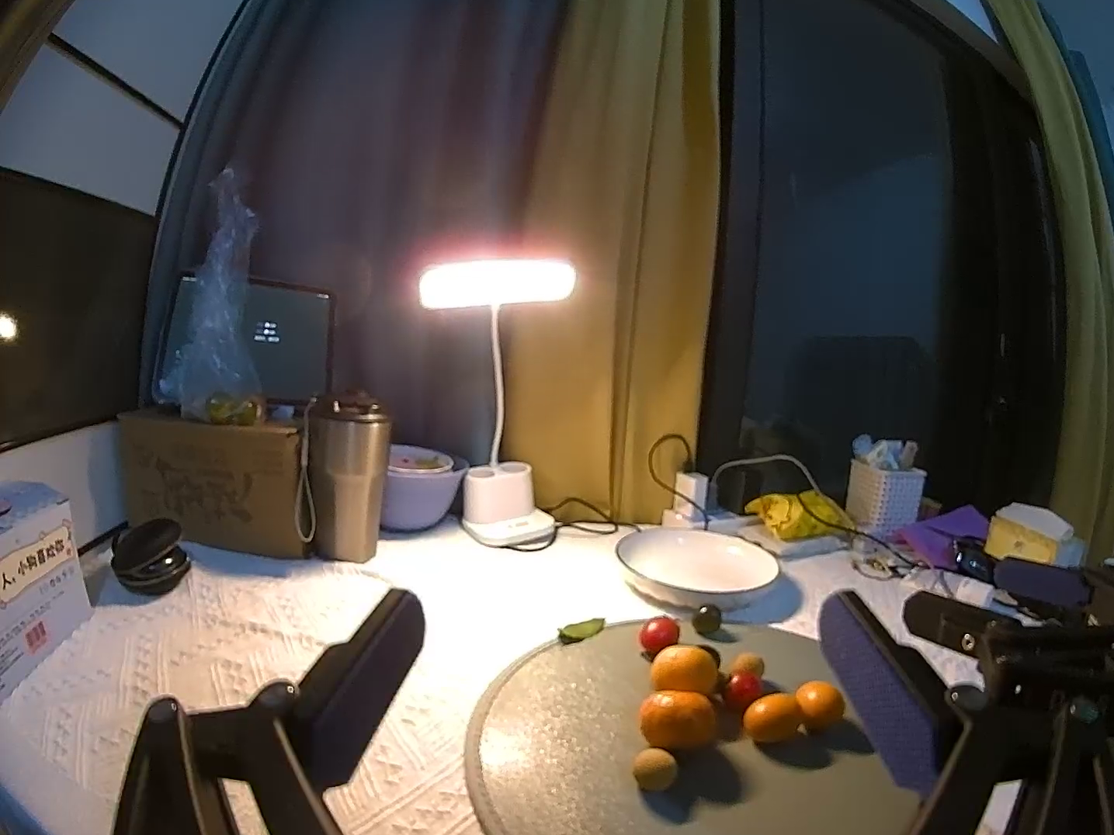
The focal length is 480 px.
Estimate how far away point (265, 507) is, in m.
0.369
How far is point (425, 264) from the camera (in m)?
0.558
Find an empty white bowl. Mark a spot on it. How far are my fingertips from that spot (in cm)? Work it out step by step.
Where the fingertips would meet: at (617, 585), depth ≈ 13.1 cm
Empty white bowl: at (697, 568), depth ≈ 52.6 cm
Ahead = object depth - fingertip depth = 52.6 - 13.1 = 39.5 cm
Right of the fingertips ≈ 9.1 cm
Down from the fingertips ≈ 8.7 cm
Straight-line distance = √(ahead² + right² + down²) = √(39.5² + 9.1² + 8.7²) = 41.5 cm
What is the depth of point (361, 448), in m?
0.402
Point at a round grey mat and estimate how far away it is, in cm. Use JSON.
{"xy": [591, 830], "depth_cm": 18.0}
